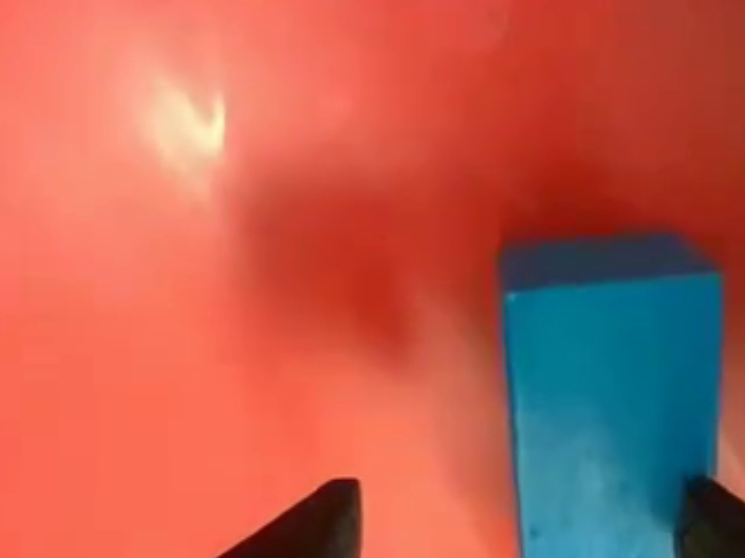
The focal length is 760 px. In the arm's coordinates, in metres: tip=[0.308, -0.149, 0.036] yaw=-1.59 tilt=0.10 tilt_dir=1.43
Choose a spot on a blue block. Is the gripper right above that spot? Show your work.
Blue block: pixel (609, 427)
Where the gripper would land: (531, 507)
Offset right in the picture ≈ 0.011 m
Offset up in the picture ≈ 0.012 m
Picture right, in the arm's axes = (cos(yaw), sin(yaw)) = (cos(-1.59), sin(-1.59)) = (-0.019, -1.000)
Picture up, in the arm's axes = (-sin(yaw), cos(yaw)) = (1.000, -0.019)
Move = offset right × picture right + offset up × picture up = 0.011 × (-0.019, -1.000) + 0.012 × (1.000, -0.019) = (0.012, -0.011) m
New position = tip + move = (0.308, -0.149) + (0.012, -0.011) = (0.320, -0.160) m
Length of the move = √(0.012² + (-0.011)²) = 0.016 m
Lined up (within 0.02 m)? 0.016 < 0.02, so yes
